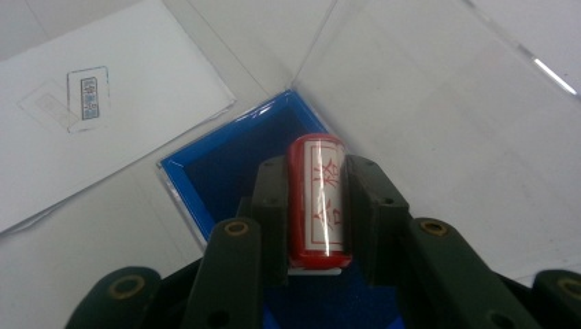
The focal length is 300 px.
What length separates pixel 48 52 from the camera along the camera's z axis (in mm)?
188

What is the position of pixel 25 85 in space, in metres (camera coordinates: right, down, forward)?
(-0.159, -0.047, 0.178)

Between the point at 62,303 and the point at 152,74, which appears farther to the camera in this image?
the point at 152,74

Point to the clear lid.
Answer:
[437, 117]

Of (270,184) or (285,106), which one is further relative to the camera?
(285,106)

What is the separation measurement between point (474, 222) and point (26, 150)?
0.252 m

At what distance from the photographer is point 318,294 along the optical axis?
0.134 metres

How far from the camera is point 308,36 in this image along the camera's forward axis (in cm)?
20.7

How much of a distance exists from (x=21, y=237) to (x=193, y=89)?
4.61 inches

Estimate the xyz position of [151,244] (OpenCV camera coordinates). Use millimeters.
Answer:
(-70, 41, 151)

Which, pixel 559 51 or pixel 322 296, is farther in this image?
pixel 559 51

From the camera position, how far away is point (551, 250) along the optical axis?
0.163 meters

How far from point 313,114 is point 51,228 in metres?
0.147

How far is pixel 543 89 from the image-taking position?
203mm

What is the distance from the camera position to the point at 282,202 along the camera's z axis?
7.8 centimetres

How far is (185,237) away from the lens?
0.502 feet

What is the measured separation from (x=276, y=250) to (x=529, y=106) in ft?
0.695

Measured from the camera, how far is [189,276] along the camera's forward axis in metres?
0.068
